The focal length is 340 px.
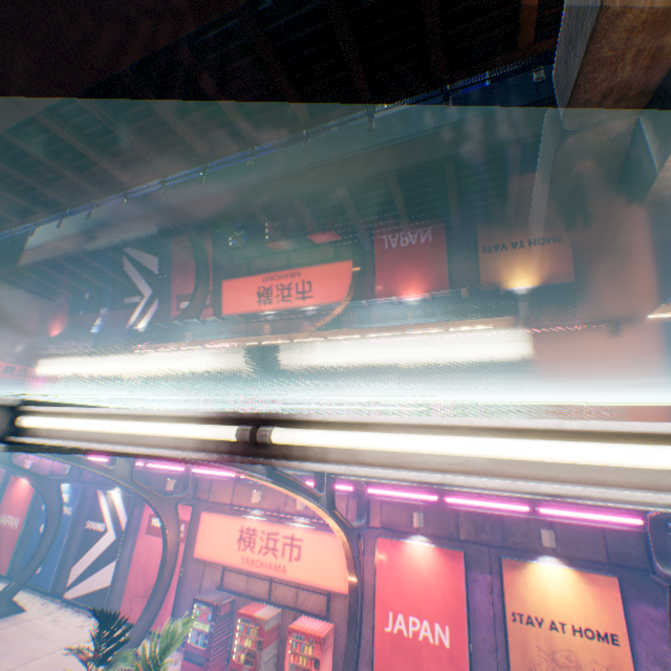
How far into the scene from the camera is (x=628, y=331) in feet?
48.6

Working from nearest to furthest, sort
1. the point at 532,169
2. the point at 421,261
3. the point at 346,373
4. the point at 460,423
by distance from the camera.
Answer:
the point at 460,423, the point at 532,169, the point at 421,261, the point at 346,373

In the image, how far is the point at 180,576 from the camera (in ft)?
42.4

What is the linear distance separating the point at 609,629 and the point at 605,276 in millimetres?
9116

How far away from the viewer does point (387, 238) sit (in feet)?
45.5

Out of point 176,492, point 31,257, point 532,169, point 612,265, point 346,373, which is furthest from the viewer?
point 346,373

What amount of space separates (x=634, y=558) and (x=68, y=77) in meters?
17.2

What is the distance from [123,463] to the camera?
35.1ft

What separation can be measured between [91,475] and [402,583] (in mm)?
15554

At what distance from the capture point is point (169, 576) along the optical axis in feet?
39.3

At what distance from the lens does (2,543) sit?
56.6 feet

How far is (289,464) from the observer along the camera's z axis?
166 centimetres

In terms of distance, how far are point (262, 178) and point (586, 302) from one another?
1242 centimetres

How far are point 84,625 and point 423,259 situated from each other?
19.3 metres

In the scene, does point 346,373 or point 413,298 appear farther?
point 346,373

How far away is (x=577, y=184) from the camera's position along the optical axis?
8.32m

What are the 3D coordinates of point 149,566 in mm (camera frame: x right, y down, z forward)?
(-7506, 9324, 13531)

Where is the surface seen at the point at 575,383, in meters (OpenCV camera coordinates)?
(12.83, 2.55, 17.97)

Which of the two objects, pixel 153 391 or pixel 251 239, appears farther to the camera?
pixel 153 391

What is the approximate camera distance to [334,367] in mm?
38062

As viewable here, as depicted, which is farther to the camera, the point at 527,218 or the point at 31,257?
the point at 31,257

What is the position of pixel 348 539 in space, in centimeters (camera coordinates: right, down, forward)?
(35, 540, 888)

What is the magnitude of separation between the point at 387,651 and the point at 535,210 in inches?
543
